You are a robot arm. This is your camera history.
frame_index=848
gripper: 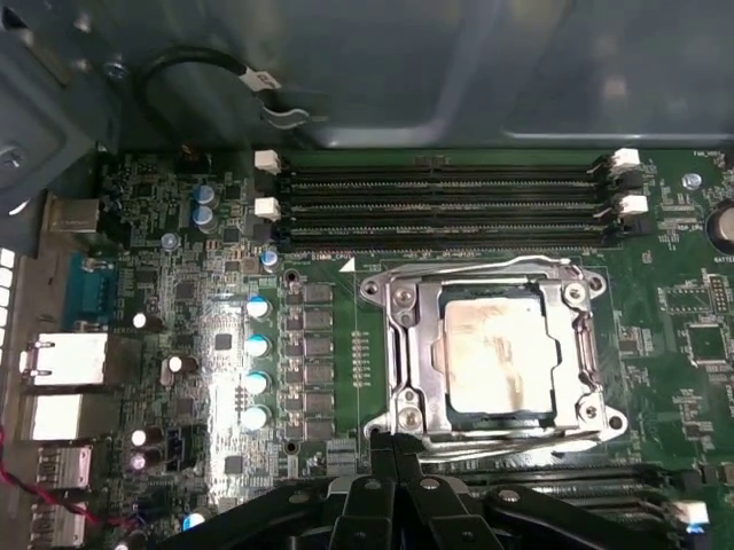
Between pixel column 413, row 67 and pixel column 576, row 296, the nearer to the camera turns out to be pixel column 413, row 67.
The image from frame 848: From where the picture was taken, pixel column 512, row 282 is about 184 mm away.
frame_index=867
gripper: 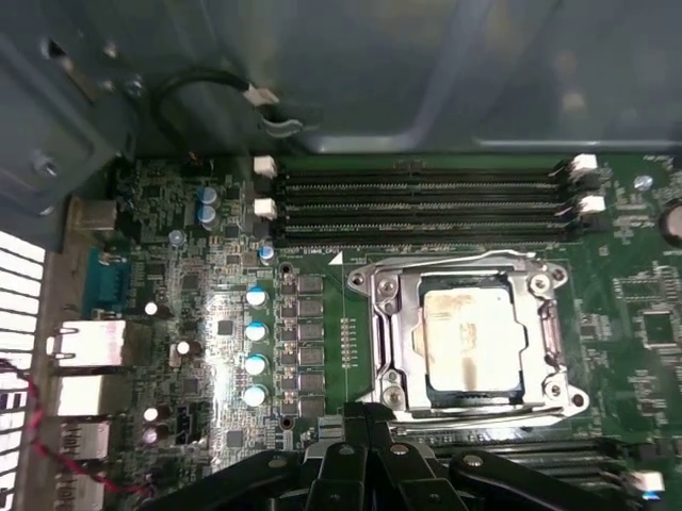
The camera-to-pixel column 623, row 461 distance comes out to 169 mm.
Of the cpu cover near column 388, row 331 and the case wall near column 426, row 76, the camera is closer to the case wall.
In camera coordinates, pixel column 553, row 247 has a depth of 200 mm.
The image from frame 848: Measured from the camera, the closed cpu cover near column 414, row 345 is 176 mm away.
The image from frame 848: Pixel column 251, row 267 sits 183 mm from the camera.
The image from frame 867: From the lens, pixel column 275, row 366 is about 182 mm away.
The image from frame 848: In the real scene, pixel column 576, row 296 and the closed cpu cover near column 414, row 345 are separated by 69 mm, point to point.
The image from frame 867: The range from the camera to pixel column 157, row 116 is 159 mm.
